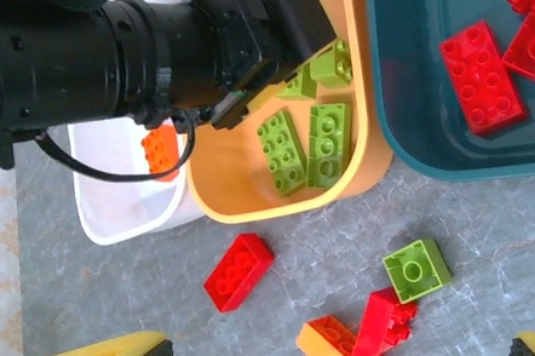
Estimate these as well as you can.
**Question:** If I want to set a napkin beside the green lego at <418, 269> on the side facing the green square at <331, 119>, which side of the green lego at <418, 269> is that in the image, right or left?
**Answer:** left

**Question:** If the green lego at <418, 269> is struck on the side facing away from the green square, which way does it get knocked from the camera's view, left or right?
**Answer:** left

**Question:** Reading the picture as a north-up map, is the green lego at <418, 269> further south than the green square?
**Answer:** yes

